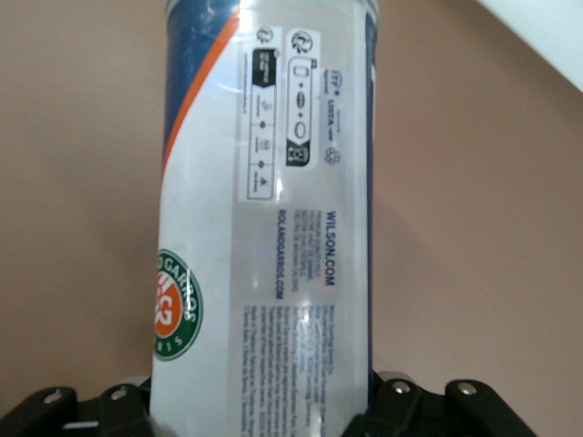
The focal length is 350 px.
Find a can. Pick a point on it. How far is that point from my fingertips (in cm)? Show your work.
Where the fingertips would meet: pixel (270, 348), depth ≈ 16.4 cm
Can: pixel (261, 314), depth ≈ 9.1 cm
Ahead = object depth - fingertip depth = 9.1 - 16.4 = -7.3 cm
Right of the fingertips ≈ 0.3 cm
Down from the fingertips ≈ -3.5 cm
Distance = √(ahead² + right² + down²) = √((-7.3)² + 0.3² + (-3.5)²) = 8.1 cm
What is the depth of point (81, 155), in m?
0.238
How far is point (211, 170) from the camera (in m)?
0.093
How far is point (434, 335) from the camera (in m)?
0.214
